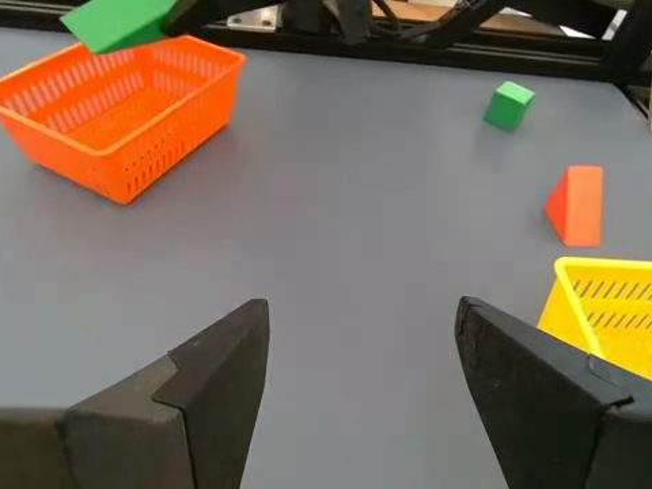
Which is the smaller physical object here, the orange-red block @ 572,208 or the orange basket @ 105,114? The orange-red block
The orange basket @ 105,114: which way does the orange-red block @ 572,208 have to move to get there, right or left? Left
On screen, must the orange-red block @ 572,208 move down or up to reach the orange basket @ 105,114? Up
